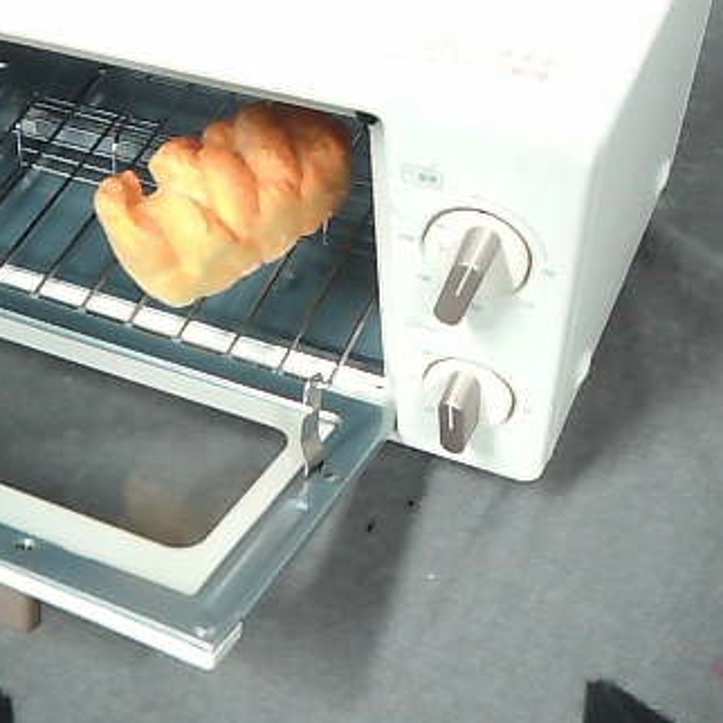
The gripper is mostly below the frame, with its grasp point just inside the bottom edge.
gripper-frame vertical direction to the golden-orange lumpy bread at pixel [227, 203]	Up.
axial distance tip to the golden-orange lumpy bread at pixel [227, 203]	289 mm.
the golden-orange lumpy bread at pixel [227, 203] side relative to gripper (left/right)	Left.
